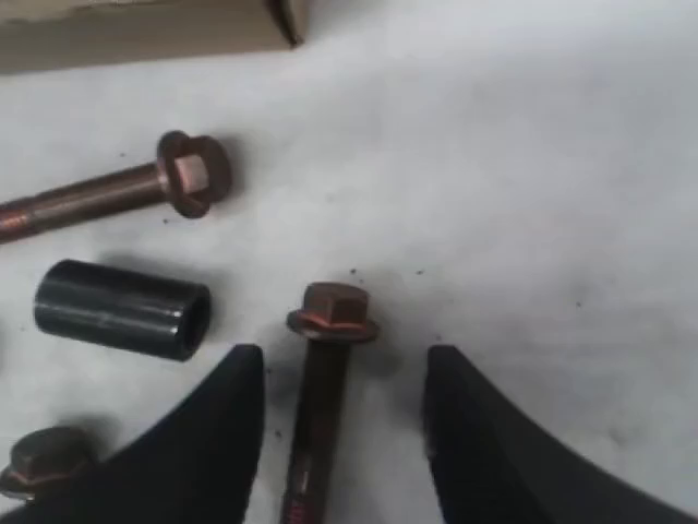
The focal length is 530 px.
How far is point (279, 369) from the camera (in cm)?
12.5
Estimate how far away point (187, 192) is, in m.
0.114
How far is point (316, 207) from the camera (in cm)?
12.5
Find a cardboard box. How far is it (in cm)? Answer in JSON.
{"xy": [45, 33], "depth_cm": 10.7}
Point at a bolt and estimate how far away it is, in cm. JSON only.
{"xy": [190, 171], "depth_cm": 11.3}
